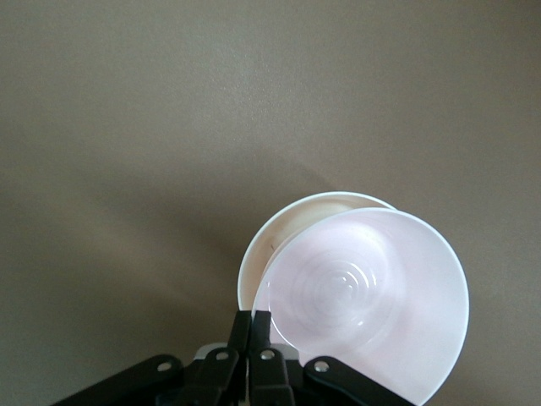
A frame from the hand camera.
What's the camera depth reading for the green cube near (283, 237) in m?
No green cube in this image

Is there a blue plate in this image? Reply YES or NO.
NO

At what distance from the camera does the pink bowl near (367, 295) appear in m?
Roughly 0.199 m

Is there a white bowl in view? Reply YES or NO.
YES

